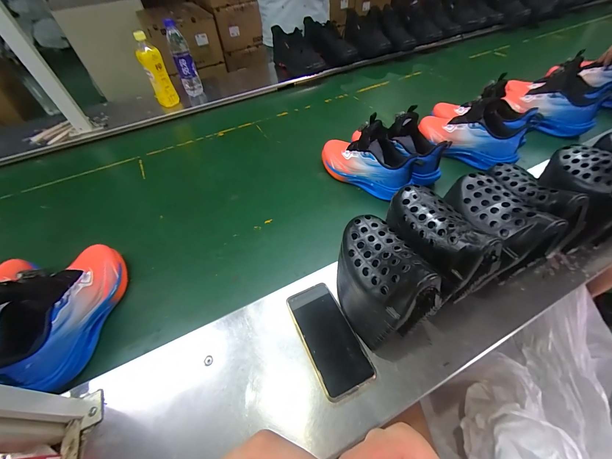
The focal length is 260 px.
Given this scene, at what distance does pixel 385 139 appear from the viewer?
623 millimetres

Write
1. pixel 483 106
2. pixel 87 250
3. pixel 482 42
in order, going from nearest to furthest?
pixel 87 250, pixel 483 106, pixel 482 42

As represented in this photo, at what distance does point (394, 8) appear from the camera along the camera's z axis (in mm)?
1266

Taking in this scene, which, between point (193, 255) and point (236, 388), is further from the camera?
point (193, 255)

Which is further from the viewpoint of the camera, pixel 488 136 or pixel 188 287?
pixel 488 136

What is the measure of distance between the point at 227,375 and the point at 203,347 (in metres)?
0.057

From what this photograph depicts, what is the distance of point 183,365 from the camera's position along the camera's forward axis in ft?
1.270

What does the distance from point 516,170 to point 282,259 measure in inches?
18.13

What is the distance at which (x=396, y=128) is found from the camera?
0.607 m

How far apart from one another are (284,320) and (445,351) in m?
0.243

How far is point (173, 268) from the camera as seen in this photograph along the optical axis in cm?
51.9

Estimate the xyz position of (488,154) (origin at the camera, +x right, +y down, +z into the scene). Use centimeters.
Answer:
(46.4, -19.2, 66.3)

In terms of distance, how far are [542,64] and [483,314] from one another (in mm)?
1357

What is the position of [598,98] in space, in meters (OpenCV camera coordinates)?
(0.783, -0.350, 0.698)

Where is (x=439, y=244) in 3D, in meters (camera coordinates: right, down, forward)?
(0.156, 0.018, 0.305)

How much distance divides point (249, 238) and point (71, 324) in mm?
319

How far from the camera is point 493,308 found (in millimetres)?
425

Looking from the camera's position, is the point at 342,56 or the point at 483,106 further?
the point at 342,56

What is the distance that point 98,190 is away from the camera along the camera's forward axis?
0.809m

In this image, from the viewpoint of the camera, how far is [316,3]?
1251mm

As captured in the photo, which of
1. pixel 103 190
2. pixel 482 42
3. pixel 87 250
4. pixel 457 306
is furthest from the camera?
pixel 482 42

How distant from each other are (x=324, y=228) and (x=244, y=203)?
21.3cm

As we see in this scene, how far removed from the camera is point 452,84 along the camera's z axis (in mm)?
1054
